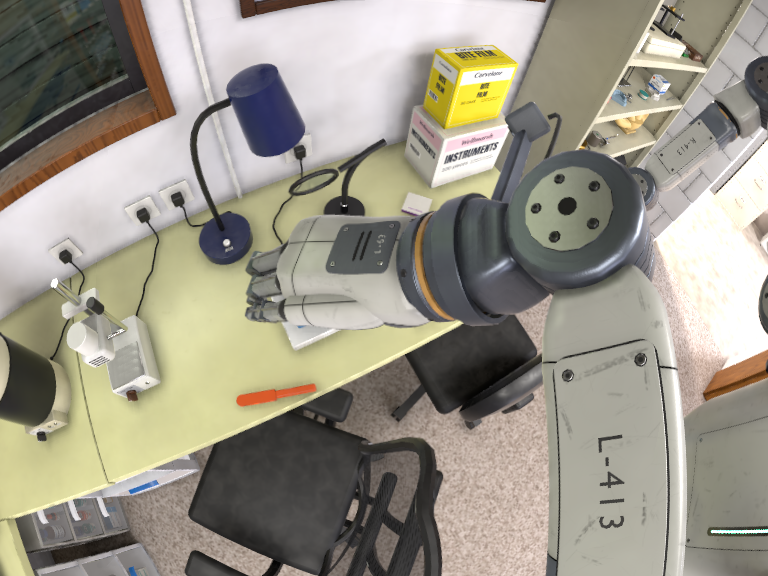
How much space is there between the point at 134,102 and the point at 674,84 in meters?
2.191

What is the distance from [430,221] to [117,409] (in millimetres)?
936

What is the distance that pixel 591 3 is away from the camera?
2.390ft

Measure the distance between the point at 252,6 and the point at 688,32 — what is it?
187.0 centimetres

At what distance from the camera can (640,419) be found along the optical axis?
0.086m

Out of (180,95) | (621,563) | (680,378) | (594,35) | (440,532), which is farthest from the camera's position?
(680,378)

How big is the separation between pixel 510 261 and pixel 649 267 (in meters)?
0.062

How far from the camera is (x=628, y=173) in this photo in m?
0.107

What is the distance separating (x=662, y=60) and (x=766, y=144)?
9.449ft

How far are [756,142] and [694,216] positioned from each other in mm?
1103

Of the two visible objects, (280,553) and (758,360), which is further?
(758,360)

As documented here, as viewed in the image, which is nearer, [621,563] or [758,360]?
[621,563]

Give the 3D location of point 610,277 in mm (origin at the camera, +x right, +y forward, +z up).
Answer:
(76, 107, 4)

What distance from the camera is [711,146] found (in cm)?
30.6

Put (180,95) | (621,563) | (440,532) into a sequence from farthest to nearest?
(440,532) > (180,95) > (621,563)

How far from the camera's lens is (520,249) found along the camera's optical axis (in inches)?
5.14

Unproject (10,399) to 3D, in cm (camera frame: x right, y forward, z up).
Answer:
(-82.3, 47.7, -24.6)

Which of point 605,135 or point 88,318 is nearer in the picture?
point 88,318

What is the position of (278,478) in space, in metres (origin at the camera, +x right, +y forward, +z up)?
(-0.308, 0.942, -0.557)

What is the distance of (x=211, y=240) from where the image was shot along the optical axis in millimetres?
904

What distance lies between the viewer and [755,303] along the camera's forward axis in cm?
206.1

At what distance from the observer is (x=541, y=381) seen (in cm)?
89.1

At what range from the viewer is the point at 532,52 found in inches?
41.14
